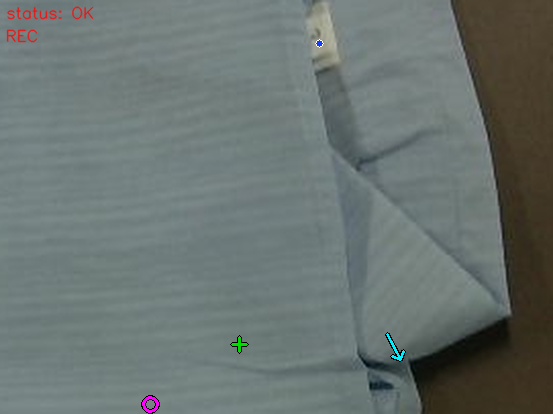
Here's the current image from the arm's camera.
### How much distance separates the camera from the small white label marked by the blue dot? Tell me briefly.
0.341 meters, roughly.

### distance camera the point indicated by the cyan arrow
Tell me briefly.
Close to 0.316 meters.

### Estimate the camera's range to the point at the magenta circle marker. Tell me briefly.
Close to 0.334 meters.

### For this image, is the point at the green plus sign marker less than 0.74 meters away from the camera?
yes

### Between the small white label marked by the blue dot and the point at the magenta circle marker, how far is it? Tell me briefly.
0.143 meters

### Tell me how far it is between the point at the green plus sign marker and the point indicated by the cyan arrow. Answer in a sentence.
It comes to 0.056 meters.

